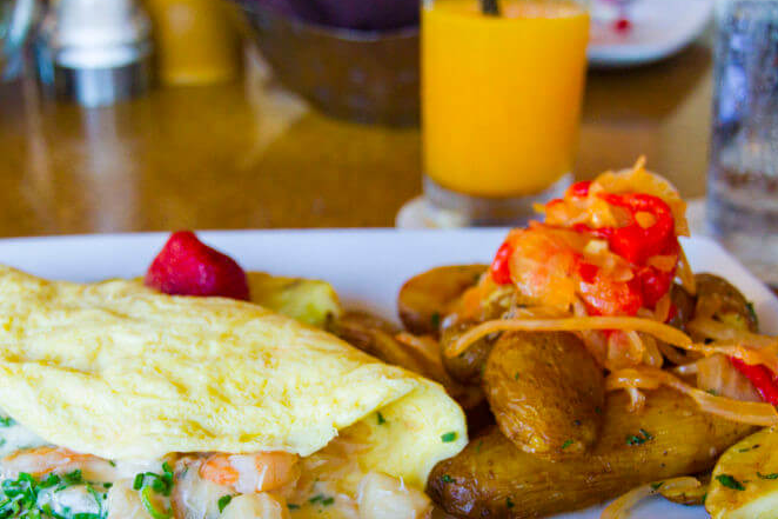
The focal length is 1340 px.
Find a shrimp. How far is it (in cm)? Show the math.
Location: (47, 461)
Endpoints: (2, 464), (105, 460)
Apparent span = sqrt((105 - 2)^2 + (464 - 460)^2) = 103 px
Physical span: about 2.8 cm
Distance = focal length * physical span / apparent span = 1340 * 2.8 / 103 = 36.4 cm
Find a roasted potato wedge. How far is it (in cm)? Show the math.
Location: (589, 474)
Endpoints: (433, 497), (746, 424)
Apparent span = sqrt((746 - 433)^2 + (497 - 424)^2) = 321 px
Physical span: about 8.7 cm
Distance = focal length * physical span / apparent span = 1340 * 8.7 / 321 = 36.3 cm
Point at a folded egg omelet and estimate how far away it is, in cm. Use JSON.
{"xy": [173, 373], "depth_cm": 37.9}
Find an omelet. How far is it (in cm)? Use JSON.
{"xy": [154, 412], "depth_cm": 36.7}
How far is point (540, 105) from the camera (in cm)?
54.0
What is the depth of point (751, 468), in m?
0.35
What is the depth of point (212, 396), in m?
0.37
